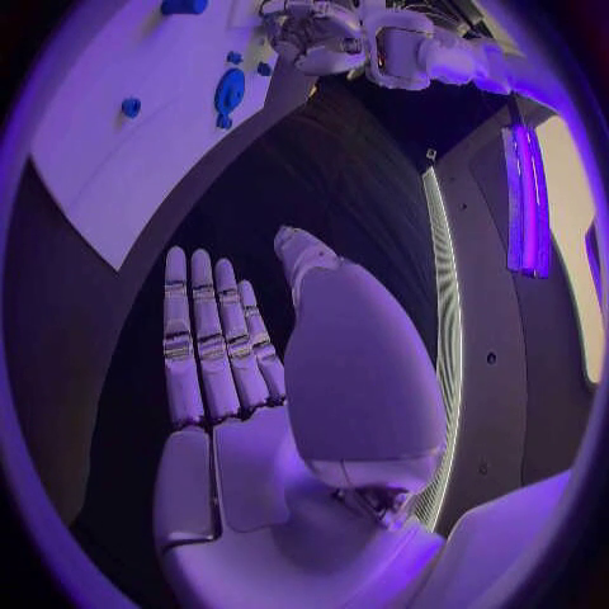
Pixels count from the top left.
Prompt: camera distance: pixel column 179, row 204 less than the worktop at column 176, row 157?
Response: no

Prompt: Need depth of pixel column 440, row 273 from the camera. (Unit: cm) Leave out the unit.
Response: 136

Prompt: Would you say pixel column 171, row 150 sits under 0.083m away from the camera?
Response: no

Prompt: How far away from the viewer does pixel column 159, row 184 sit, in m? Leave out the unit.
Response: 0.16

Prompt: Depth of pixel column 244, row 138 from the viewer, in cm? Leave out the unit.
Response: 33

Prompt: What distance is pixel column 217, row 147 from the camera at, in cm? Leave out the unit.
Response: 25

